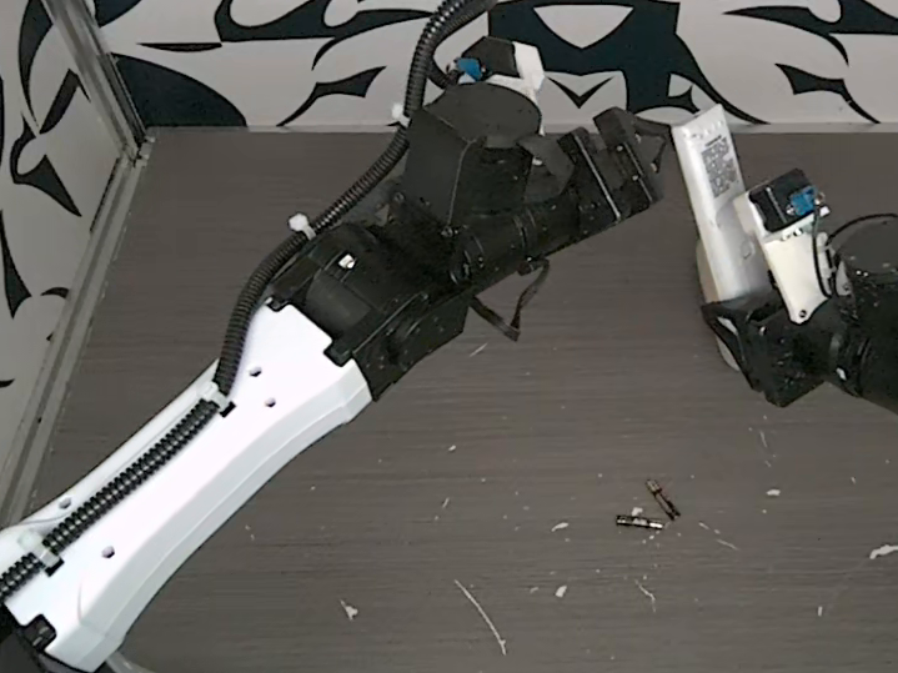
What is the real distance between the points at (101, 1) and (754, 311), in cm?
89.5
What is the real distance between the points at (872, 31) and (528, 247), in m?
0.773
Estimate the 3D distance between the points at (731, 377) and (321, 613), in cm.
46.5
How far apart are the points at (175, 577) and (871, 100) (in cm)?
105.6
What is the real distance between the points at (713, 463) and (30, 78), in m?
0.856
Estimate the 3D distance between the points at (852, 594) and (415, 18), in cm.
77.9
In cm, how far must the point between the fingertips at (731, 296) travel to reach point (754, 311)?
9.1
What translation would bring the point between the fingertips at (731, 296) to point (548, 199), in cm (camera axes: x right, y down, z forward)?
-13.9, -7.0, -12.9
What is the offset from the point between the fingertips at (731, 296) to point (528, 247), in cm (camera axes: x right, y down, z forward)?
-15.1, -4.0, -14.3
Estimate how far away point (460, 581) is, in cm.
87.2
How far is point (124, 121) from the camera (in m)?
1.232
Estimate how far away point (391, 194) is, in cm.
52.1
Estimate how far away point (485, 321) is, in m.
0.571
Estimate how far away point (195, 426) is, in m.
0.440
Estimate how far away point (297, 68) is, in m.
1.199
